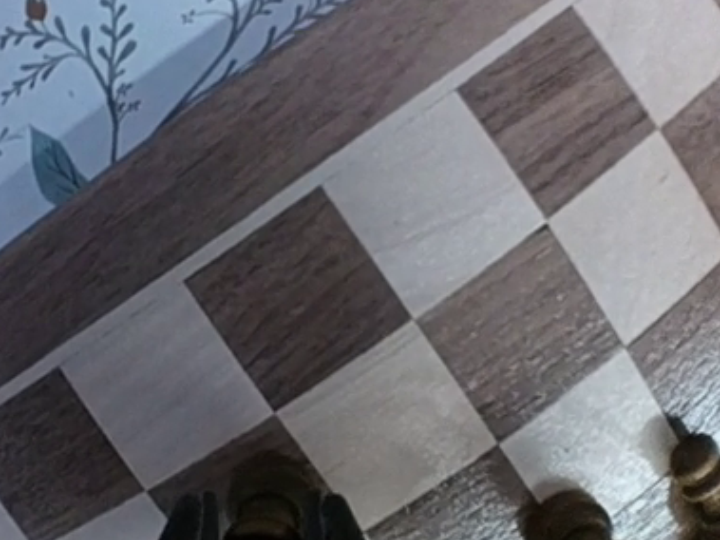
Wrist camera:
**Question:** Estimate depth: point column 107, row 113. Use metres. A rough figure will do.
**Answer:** I'd say 0.14 metres.

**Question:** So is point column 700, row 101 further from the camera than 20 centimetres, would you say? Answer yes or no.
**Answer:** no

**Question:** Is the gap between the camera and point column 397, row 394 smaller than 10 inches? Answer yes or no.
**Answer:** yes

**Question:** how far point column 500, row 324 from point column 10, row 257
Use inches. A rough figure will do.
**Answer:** About 4 inches.

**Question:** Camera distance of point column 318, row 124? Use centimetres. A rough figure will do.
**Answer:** 11 centimetres, roughly.

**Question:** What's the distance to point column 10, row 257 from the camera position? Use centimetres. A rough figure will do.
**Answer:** It's about 11 centimetres away.

